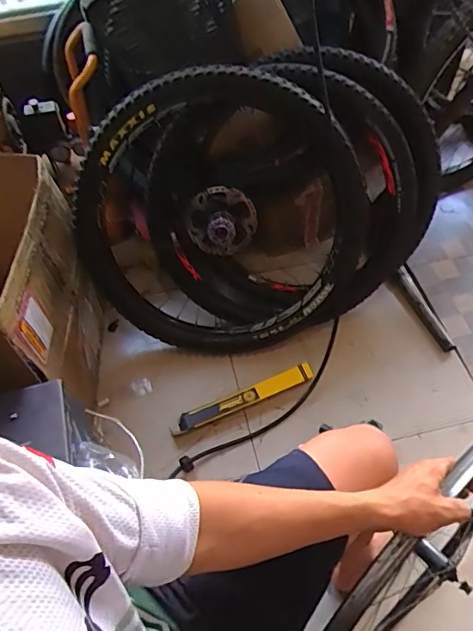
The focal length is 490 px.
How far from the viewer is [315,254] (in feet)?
4.946

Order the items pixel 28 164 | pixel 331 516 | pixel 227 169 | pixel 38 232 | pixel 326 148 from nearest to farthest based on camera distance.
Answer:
pixel 331 516 < pixel 38 232 < pixel 28 164 < pixel 326 148 < pixel 227 169

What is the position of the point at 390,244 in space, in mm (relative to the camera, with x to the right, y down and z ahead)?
(393, -181, 1258)

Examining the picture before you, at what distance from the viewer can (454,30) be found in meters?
1.143

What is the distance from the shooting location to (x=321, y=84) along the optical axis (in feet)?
3.442

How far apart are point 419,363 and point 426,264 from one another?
0.343 m

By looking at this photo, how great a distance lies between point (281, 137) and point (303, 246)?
38.4cm

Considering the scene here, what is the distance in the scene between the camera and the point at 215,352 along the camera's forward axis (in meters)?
1.346

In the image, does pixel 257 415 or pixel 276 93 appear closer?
pixel 276 93

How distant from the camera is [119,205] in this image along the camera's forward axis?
1247 mm

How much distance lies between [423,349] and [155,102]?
35.83 inches

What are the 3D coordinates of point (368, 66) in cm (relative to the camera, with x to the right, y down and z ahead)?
(29.5, -55.7, 110.6)

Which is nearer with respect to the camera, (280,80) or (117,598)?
(117,598)

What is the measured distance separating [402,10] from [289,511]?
130.7 centimetres

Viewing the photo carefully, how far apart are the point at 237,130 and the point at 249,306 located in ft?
1.537

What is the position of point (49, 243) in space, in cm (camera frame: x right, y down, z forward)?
(-38.5, -14.8, 101.7)

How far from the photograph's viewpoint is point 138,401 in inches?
49.61

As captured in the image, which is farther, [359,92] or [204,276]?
[204,276]

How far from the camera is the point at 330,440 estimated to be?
652 mm

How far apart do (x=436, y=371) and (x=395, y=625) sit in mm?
601

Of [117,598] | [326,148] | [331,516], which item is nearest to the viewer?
[117,598]

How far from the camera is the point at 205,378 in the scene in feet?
4.285

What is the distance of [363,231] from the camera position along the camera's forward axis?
4.036ft
